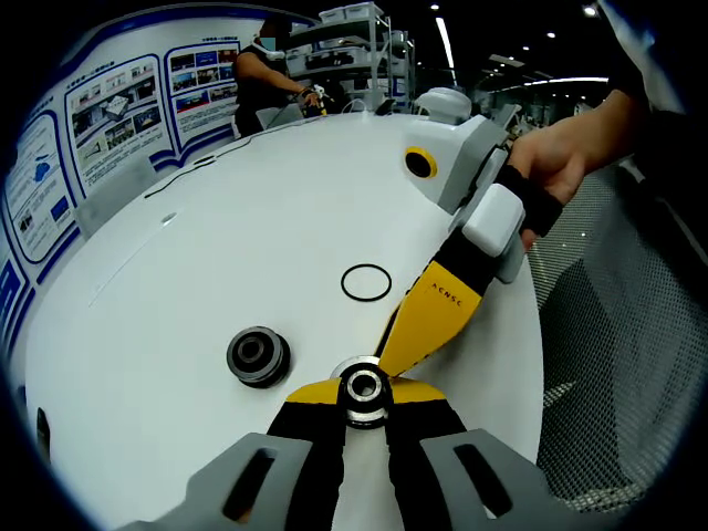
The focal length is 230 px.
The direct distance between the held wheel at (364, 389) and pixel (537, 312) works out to 16.6 centimeters.
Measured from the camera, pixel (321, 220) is 28.4 centimeters away.
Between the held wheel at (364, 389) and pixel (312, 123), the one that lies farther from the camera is pixel (312, 123).
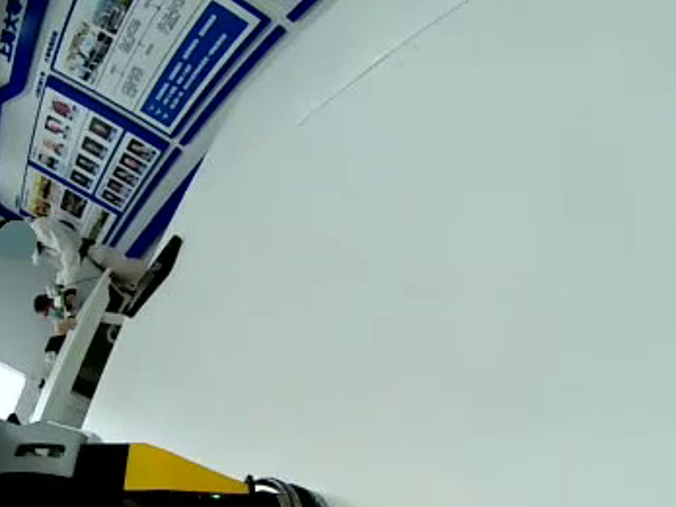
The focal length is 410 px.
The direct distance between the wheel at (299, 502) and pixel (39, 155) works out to 366.7 centimeters.
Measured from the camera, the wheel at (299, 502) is 11.6 centimeters away.
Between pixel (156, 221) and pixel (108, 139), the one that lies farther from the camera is pixel (156, 221).
